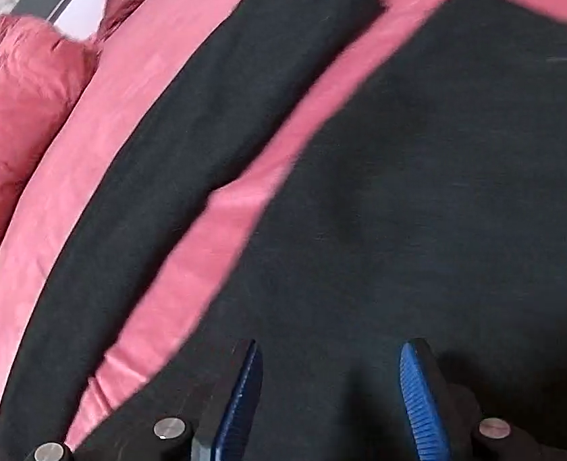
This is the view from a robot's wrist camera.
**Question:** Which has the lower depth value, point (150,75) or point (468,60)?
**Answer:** point (468,60)

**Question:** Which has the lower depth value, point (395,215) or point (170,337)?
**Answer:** point (395,215)

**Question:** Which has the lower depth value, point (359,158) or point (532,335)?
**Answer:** point (532,335)

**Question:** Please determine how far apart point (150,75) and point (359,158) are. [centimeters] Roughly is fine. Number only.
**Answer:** 49

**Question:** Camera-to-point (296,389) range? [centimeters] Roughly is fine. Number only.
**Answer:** 18

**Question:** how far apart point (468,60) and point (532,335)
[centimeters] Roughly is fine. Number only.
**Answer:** 14

